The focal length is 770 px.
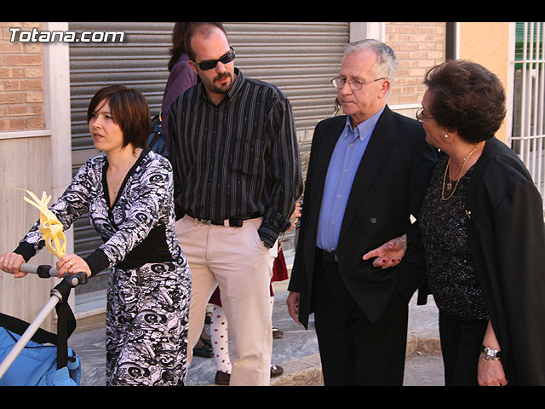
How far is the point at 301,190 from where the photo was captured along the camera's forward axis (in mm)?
4438

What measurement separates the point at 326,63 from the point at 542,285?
231 inches

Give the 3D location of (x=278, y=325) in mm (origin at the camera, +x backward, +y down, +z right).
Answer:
(-6512, 1025, 47)

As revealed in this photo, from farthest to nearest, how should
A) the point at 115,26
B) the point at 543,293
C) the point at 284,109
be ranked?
the point at 115,26
the point at 284,109
the point at 543,293

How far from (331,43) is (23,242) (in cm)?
562

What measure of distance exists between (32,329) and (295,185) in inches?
74.6

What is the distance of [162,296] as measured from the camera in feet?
12.4

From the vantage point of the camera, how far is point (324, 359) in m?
3.89

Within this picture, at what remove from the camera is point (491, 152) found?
3133 mm

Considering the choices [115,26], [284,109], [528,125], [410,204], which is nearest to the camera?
[410,204]

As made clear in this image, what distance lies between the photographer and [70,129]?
5613 millimetres

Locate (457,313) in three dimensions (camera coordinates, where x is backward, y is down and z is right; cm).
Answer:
(-322, 46, 78)

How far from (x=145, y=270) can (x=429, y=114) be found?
5.14 feet

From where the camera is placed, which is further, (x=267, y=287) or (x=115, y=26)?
(x=115, y=26)

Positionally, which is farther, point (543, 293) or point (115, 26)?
point (115, 26)

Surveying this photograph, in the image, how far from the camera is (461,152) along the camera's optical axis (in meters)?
3.21

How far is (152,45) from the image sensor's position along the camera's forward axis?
652cm

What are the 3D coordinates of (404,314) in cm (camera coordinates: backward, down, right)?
(-374, 54, 65)

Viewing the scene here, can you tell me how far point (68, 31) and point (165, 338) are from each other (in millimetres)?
2859

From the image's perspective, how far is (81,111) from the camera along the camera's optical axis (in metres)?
6.05

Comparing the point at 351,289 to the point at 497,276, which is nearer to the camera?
the point at 497,276

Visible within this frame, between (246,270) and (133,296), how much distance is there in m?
0.79

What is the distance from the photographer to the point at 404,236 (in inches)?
142
